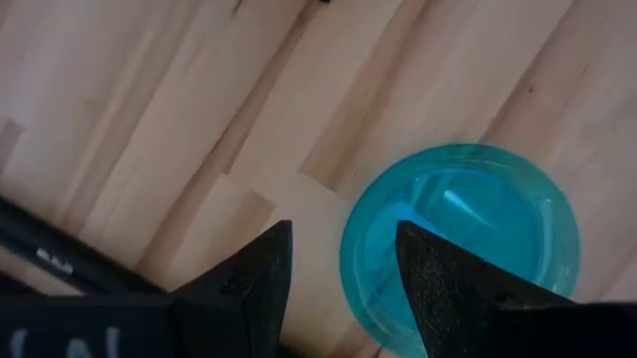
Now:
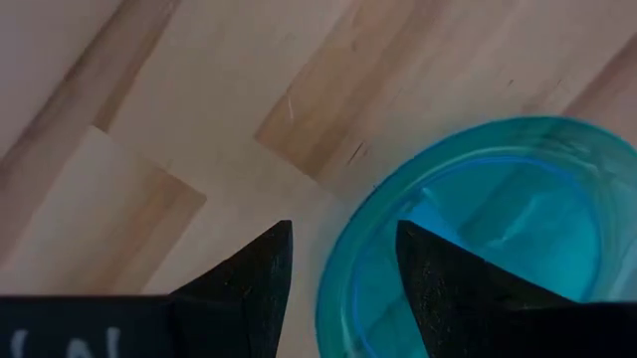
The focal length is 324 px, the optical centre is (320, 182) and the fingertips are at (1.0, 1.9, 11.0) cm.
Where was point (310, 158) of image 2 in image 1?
[330, 179]
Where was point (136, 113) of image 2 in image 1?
[242, 164]
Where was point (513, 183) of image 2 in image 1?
[456, 185]
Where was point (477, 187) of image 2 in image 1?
[432, 188]
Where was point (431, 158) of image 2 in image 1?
[400, 171]
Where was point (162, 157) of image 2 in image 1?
[255, 184]
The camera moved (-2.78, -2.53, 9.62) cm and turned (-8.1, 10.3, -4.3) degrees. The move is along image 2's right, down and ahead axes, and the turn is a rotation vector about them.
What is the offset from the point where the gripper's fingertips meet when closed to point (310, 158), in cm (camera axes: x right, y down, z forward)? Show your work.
Match in image 1: (330, 179)
Lens distortion: small
Corrected for the turn = (330, 179) rotated by (8.1, -10.3, 4.3) degrees = (273, 131)
Shift in x = 273 − 310 = -37 px
Pixels from centre = 273 − 320 = -47 px
Depth = (focal length × move right − pixels from centre × move ahead) / shift = (324 × (-2.78) − (-47) × 9.62) / (-37) = (-900.72 − (-452.14)) / (-37) = -448.58 / (-37) = 12.1 cm
Right of the camera = (x − centre x) × depth / focal length = (310 − 320) × 12.1 / 324 = -0.4 cm
Down from the camera = (y − centre y) × depth / focal length = (158 − 182) × 12.1 / 324 = -0.9 cm
From the fingertips = (right, down, depth) − fingertips = (-0.4, -0.9, 12.1) − (1.0, 1.9, 11.0) = (-1.4, -2.8, 1.1) cm
Between the fingers? no
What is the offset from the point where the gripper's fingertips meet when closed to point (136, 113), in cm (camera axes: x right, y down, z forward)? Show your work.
Match in image 1: (242, 164)
Lens distortion: small
Corrected for the turn = (242, 164) rotated by (8.1, -10.3, 4.3) degrees = (178, 106)
Shift in x = 178 − 136 = 42 px
Pixels from centre = 178 − 320 = -142 px
Depth = (focal length × move right − pixels from centre × move ahead) / shift = (324 × (-2.78) − (-142) × 9.62) / 42 = (-900.72 − (-1366.04)) / 42 = 465.32 / 42 = 11.1 cm
Right of the camera = (x − centre x) × depth / focal length = (136 − 320) × 11.1 / 324 = -6.3 cm
Down from the camera = (y − centre y) × depth / focal length = (113 − 182) × 11.1 / 324 = -2.4 cm
From the fingertips = (right, down, depth) − fingertips = (-6.3, -2.4, 11.1) − (1.0, 1.9, 11.0) = (-7.3, -4.3, 0.1) cm
Between the fingers? no
